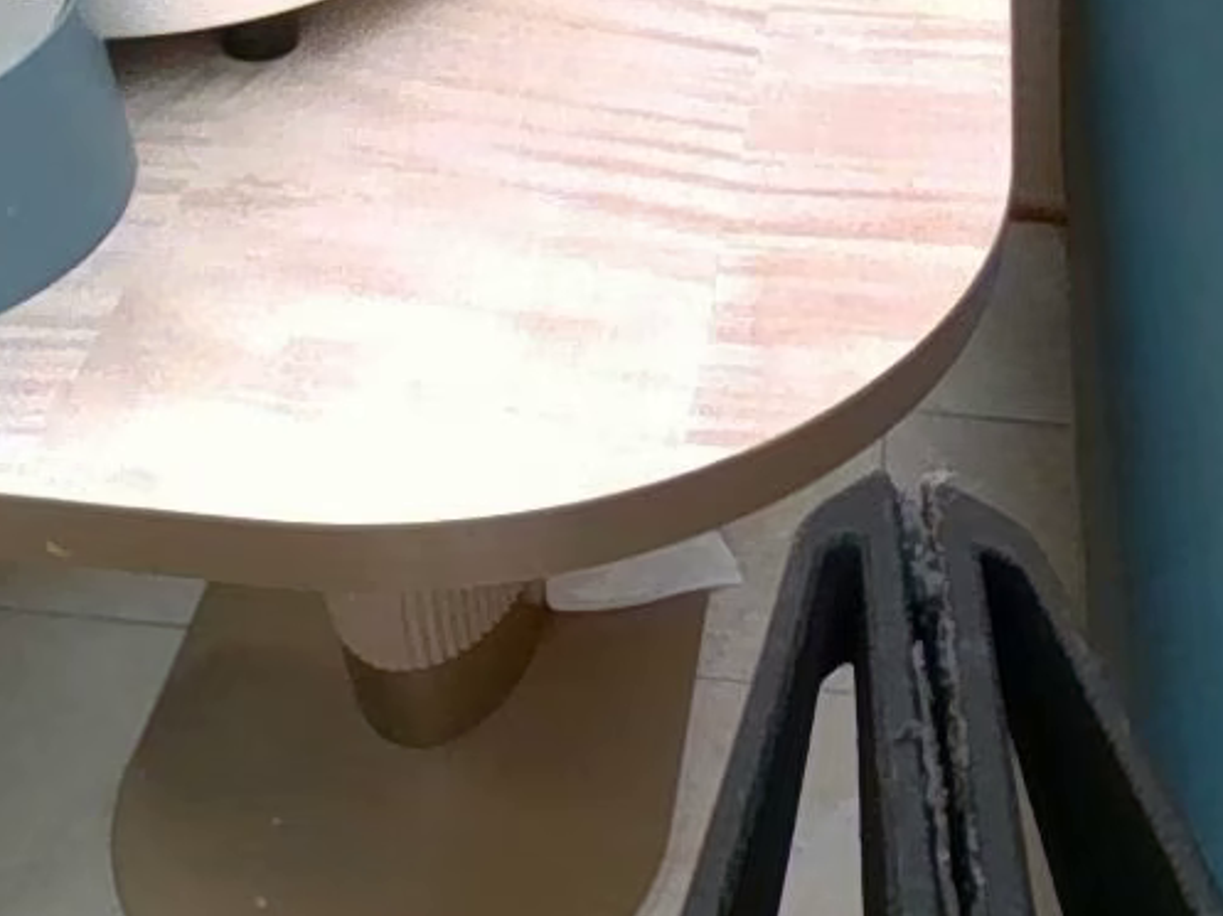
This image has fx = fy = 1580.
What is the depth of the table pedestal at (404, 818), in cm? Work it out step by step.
Real size ≈ 38.2 cm
Edge pixels: (116, 818), (668, 818)
Size in the image = 668 - 116 = 552 px
Distance = focal length * real size / size in the image = 1580 * 38.2 / 552 = 109.3 cm
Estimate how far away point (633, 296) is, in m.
0.35
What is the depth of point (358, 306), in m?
0.35
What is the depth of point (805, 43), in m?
0.43
